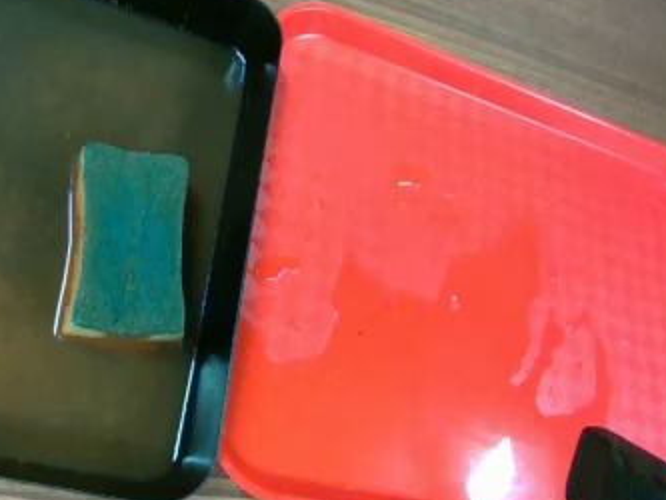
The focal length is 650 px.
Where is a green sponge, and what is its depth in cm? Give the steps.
Pixel: (123, 273)
Edge pixels: (119, 338), (127, 150)
Span in the image = √((127 − 119)² + (338 − 150)²) = 188 px
Real span ≈ 9.1 cm
Distance = focal length × real span / span in the image = 650 × 9.1 / 188 = 31.5 cm
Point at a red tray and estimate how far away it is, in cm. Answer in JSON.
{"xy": [497, 305], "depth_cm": 40.8}
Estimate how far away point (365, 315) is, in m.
0.370
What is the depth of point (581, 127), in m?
0.478
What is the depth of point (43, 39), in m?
0.349
